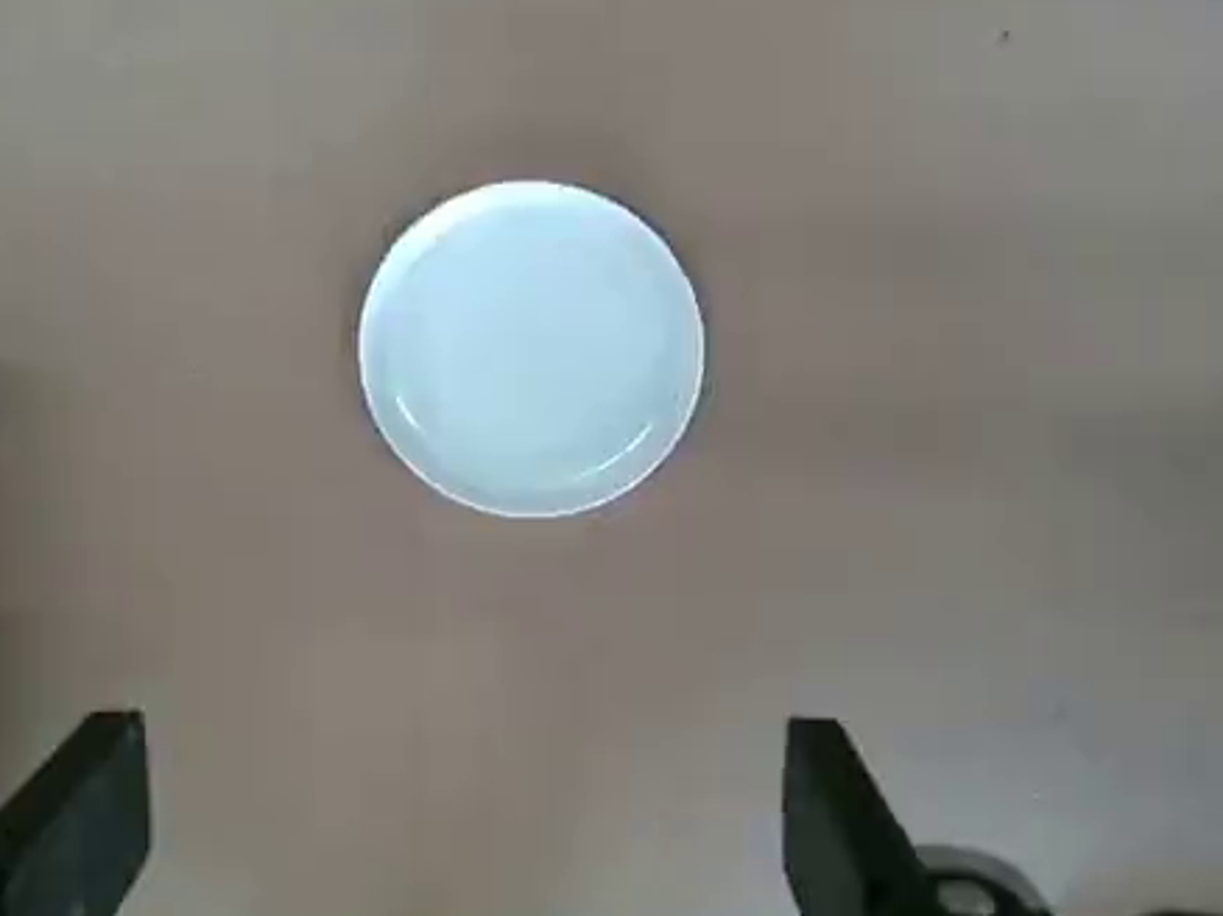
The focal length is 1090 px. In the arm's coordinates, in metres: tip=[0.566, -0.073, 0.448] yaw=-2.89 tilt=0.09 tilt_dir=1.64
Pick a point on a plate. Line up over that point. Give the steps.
Plate: at (529, 330)
Where the gripper would land: (541, 303)
Error right in the image ≈ -0.006 m
Error up in the image ≈ -0.015 m
Image right, in the arm's axes = (cos(yaw), sin(yaw)) = (cos(-2.89), sin(-2.89)) = (-0.969, -0.249)
Image up, in the arm's axes = (-sin(yaw), cos(yaw)) = (0.249, -0.969)
Move = error right · image right + error up · image up = -0.006 · (-0.969, -0.249) + (-0.015) · (0.249, -0.969) = (0.002, 0.016) m
New position = tip + move = (0.566, -0.073) + (0.002, 0.016) = (0.568, -0.057) m
Length of the move = √(0.002² + 0.016²) = 0.016 m
Already lined up (within 0.02 m)? 0.016 < 0.02, so yes
